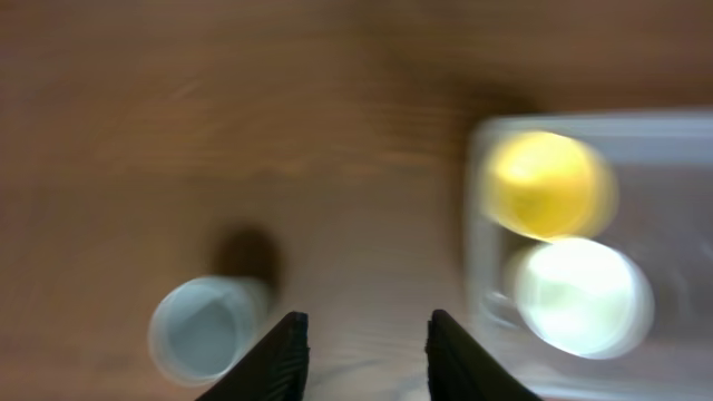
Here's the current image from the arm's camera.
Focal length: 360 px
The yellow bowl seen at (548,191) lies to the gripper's right.
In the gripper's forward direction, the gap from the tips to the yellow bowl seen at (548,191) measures 18.8 cm.
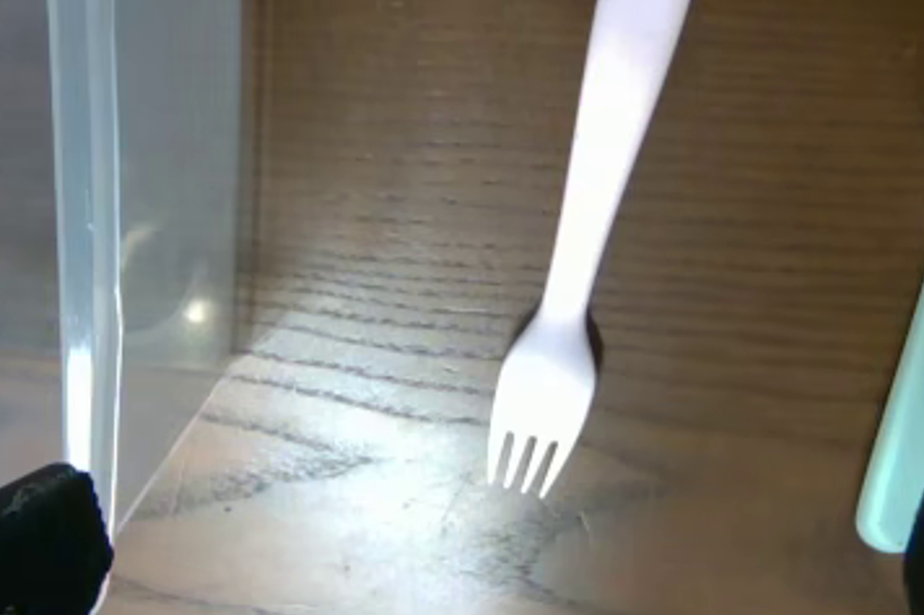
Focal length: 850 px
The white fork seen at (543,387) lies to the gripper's right.
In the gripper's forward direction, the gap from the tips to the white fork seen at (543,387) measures 11.6 cm.
